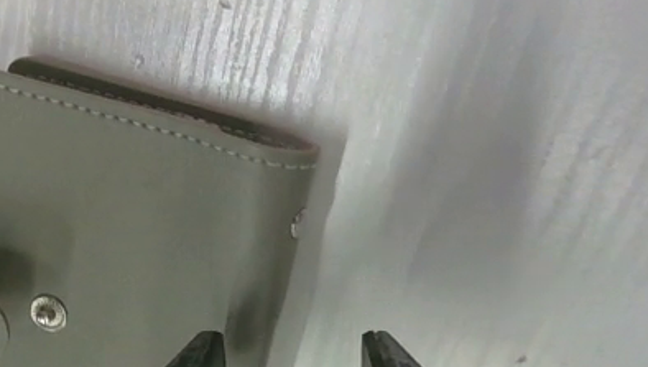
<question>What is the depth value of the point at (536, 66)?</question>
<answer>14.3 cm</answer>
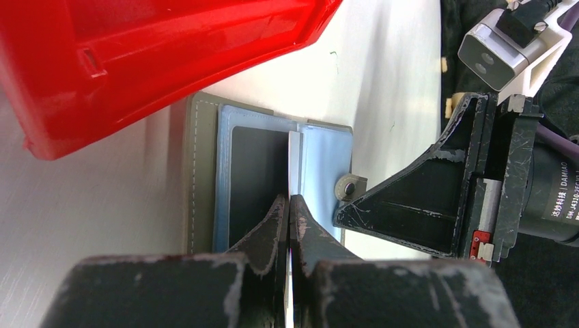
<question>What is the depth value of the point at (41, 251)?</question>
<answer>8.9 cm</answer>
